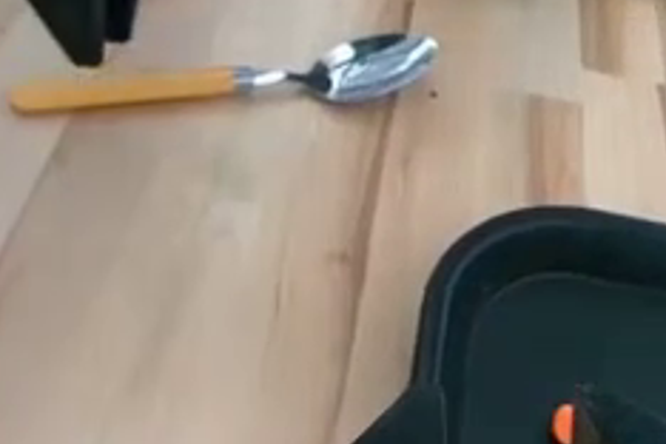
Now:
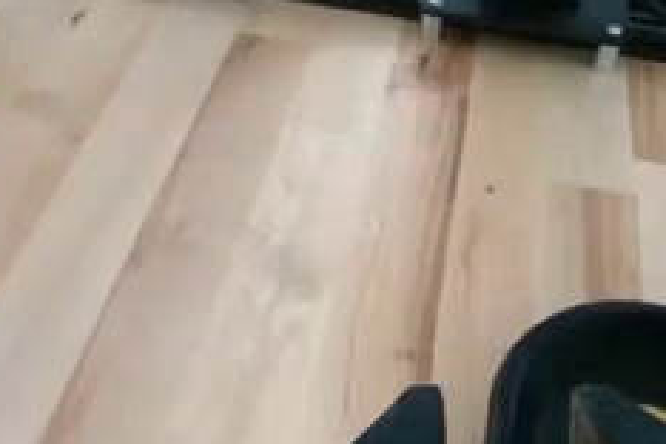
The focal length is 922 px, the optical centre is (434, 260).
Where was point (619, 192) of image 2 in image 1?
[565, 99]
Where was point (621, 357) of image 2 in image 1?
[559, 263]
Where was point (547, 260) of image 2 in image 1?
[489, 165]
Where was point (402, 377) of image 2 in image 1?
[335, 279]
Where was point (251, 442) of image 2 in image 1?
[177, 342]
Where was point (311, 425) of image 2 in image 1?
[240, 326]
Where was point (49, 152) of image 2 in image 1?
out of view
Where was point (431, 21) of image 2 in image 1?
out of view
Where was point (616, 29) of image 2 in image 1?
out of view
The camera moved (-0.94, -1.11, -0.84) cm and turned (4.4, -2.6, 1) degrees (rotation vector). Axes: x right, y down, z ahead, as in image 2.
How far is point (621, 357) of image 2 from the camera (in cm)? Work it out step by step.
Same point in image 1: (559, 263)
Lens distortion: small
Corrected for the turn = (559, 263) rotated by (-4.4, 2.6, -1) degrees = (603, 332)
Shift in y = 332 − 357 = -25 px
Pixels from centre = 332 − 260 = 72 px
Depth = (focal length × move down − pixels from centre × move ahead) ÷ shift = (922 × (-1.11) − 72 × (-0.84)) ÷ (-25) = (-1023.42 − (-60.48)) ÷ (-25) = -962.94 ÷ (-25) = 38.5 cm
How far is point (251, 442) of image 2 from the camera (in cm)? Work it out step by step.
Same point in image 1: (177, 342)
Lens distortion: small
Corrected for the turn = (177, 342) rotated by (-4.4, 2.6, -1) degrees = (221, 417)
Shift in x = 221 − 251 = -30 px
Pixels from centre = 221 − 434 = -213 px
Depth = (focal length × move right − pixels from centre × move ahead) ÷ shift = (922 × (-0.94) − (-213) × (-0.84)) ÷ (-30) = (-866.68 − 178.92) ÷ (-30) = -1045.6 ÷ (-30) = 34.9 cm
